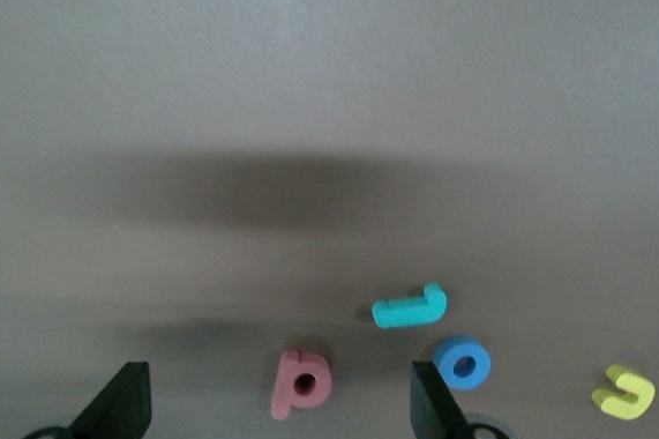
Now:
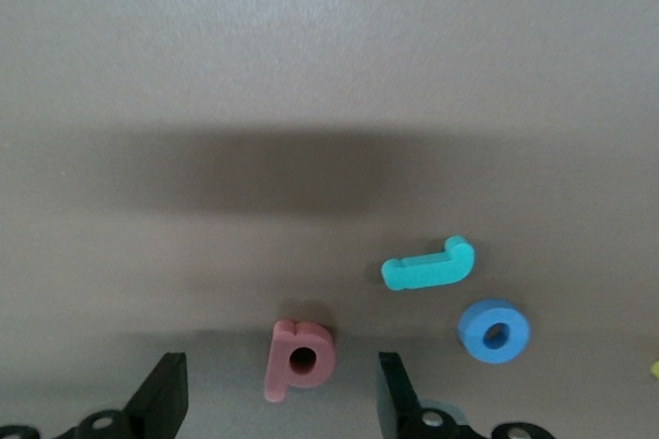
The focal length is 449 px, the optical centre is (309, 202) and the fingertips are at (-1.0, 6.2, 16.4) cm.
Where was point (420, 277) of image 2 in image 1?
[403, 318]
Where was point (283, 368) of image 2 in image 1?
[288, 390]
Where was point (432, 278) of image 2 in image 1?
[412, 319]
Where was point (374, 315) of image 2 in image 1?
[364, 348]
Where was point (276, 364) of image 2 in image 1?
[282, 387]
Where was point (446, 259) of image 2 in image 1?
[424, 303]
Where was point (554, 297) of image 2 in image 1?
[512, 335]
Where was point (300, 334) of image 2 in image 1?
[303, 362]
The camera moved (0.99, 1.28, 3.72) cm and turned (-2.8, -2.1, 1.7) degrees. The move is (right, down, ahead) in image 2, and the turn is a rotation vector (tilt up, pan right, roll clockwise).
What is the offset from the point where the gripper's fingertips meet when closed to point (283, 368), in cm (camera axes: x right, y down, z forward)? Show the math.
Match in image 1: (288, 390)
Lens distortion: small
With the camera's turn undone = (288, 390) rotated by (2.8, 2.1, -1.7) degrees = (310, 365)
Parallax in x = 310 − 283 = 27 px
Pixels from centre = 310 − 309 = 1 px
Depth = (focal length × move right − pixels from centre × move ahead) ÷ parallax = (449 × 0.99 − 1 × 3.72) ÷ 27 = (444.51 − 3.72) ÷ 27 = 440.79 ÷ 27 = 16.3 cm
Right of the camera = (x − centre x) × depth ÷ focal length = (283 − 309) × 16.3 ÷ 449 = -0.9 cm
Down from the camera = (y − centre y) × depth ÷ focal length = (368 − 202) × 16.3 ÷ 449 = 6.0 cm
Offset = (right, down, depth) − fingertips = (-0.9, 6.0, 16.3) − (-1.0, 6.2, 16.4) = (0.1, -0.2, -0.1) cm
Would closing now pinch that exact spot? yes
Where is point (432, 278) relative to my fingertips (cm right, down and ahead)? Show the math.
Match in image 1: (412, 319)
Lens distortion: small
With the camera's turn undone = (412, 319) rotated by (2.8, 2.1, -1.7) degrees = (431, 293)
Parallax in y = 293 − 278 = 15 px
Pixels from centre = 293 − 202 = 91 px
Depth = (focal length × move down − pixels from centre × move ahead) ÷ parallax = (449 × 1.28 − 91 × 3.72) ÷ 15 = (574.72 − 338.52) ÷ 15 = 236.2 ÷ 15 = 15.7 cm
Right of the camera = (x − centre x) × depth ÷ focal length = (432 − 309) × 15.7 ÷ 449 = 4.3 cm
Down from the camera = (y − centre y) × depth ÷ focal length = (278 − 202) × 15.7 ÷ 449 = 2.7 cm
Offset = (right, down, depth) − fingertips = (4.3, 2.7, 15.7) − (-1.0, 6.2, 16.4) = (5.3, -3.5, -0.7) cm
Would closing now pinch that exact spot? no
